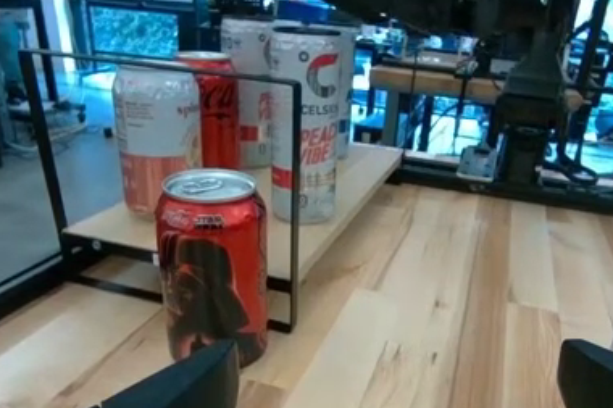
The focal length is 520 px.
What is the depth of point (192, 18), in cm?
339.9
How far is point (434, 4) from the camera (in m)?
0.378
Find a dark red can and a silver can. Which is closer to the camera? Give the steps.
Dark red can: at (212, 213), depth ~ 28.0 cm
Silver can: at (244, 31), depth ~ 49.4 cm
Depths: 28.0 < 49.4
Closer to the camera: dark red can
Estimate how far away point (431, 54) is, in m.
1.832
